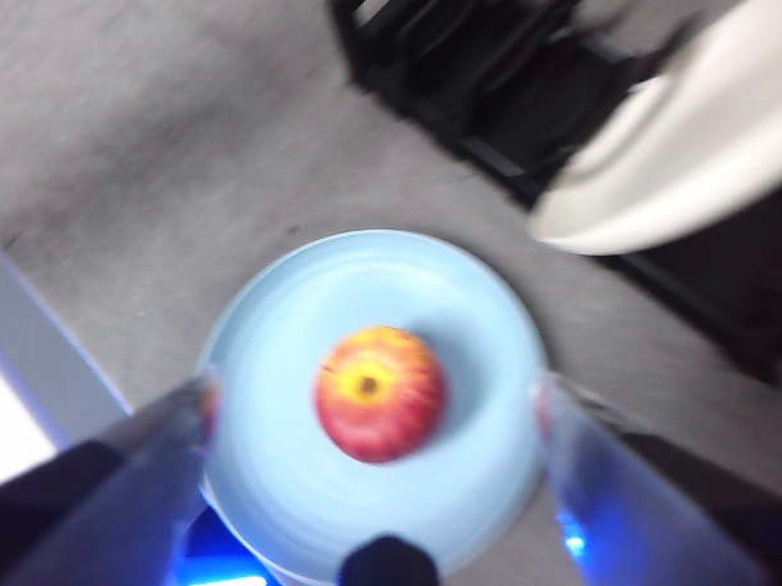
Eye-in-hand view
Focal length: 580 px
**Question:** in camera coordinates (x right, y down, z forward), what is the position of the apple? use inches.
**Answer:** [0.0, 2.2, 11.1]

